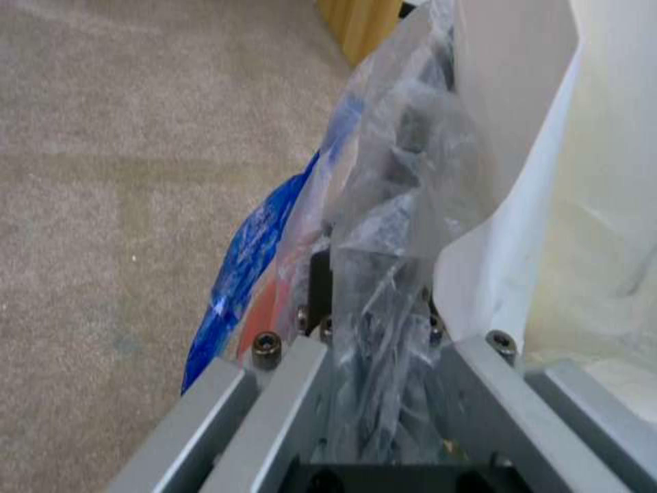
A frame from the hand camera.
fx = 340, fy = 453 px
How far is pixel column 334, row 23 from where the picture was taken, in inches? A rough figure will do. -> 39 inches
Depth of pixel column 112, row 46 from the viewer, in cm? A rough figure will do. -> 62 centimeters
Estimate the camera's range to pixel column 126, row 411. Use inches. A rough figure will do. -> 13 inches
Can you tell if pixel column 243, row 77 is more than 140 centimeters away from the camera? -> no
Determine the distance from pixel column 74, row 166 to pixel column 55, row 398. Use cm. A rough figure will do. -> 25 centimeters
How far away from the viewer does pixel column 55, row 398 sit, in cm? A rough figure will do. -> 32 centimeters
